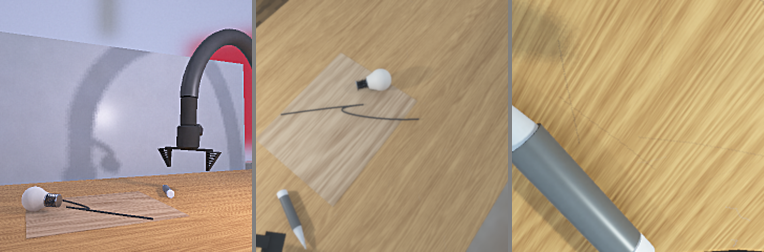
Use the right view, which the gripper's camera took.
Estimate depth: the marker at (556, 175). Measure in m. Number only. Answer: 0.161
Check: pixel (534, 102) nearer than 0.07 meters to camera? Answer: No.
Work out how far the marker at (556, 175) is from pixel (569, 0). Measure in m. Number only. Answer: 0.066
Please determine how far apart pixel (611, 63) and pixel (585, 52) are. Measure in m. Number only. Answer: 0.011
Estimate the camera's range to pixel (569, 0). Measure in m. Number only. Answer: 0.150
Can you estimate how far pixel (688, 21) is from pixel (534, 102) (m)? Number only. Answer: 0.068
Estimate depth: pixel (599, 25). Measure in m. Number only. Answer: 0.153
